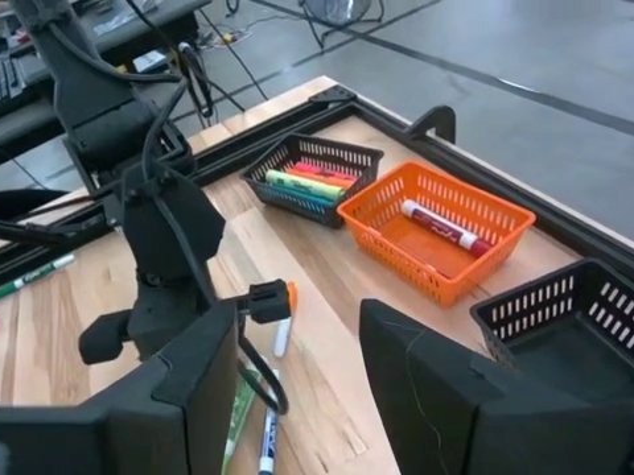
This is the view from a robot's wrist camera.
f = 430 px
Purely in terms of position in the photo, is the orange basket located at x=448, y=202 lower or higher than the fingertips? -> Higher.
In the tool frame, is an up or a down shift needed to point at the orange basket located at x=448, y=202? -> down
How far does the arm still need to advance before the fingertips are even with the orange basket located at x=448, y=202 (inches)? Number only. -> 13.8
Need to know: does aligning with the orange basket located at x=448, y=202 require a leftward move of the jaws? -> No.
